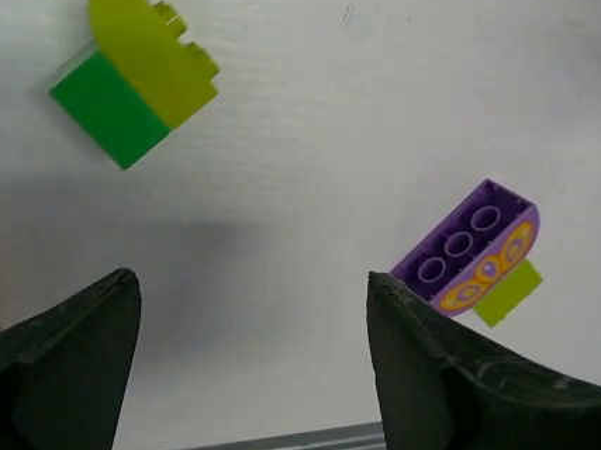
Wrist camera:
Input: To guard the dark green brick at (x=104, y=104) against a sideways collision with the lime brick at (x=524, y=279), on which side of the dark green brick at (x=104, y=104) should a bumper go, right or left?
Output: right
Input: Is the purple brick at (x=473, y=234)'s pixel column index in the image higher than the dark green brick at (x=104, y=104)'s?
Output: yes
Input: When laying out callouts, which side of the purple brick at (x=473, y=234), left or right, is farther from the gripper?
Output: right
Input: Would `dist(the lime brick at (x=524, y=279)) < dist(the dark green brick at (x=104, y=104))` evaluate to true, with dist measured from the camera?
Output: no
